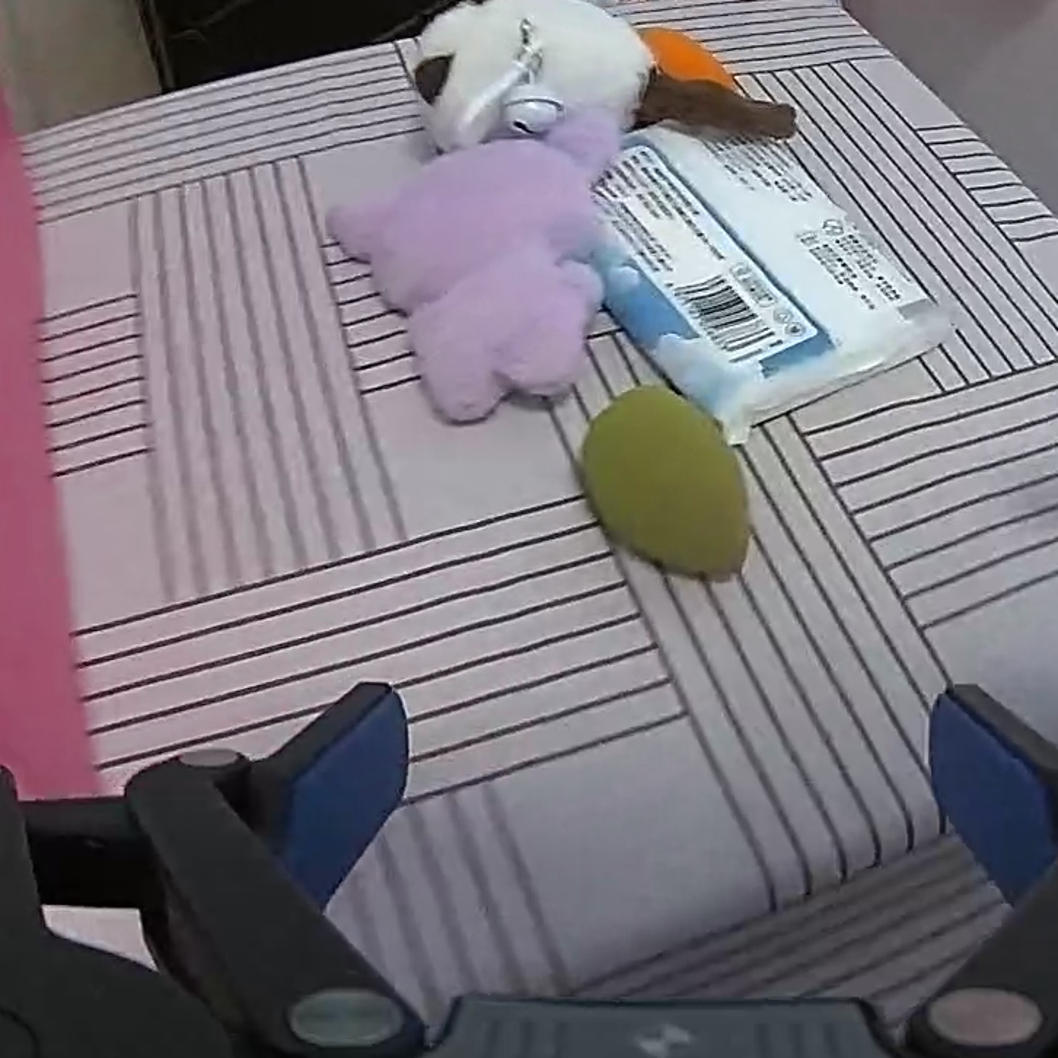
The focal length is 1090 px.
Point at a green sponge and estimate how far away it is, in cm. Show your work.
Pixel: (663, 481)
Opposite edges: (614, 401), (721, 576)
Size in the image = sqrt((721 - 614)^2 + (576 - 401)^2) = 205 px
Physical size: about 5.7 cm
Depth = focal length * physical size / size in the image = 1090 * 5.7 / 205 = 30.3 cm
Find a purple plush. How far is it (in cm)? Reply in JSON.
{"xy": [486, 238], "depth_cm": 34.2}
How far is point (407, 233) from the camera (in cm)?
35.0
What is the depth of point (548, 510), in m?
0.320
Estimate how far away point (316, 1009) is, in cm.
6.0
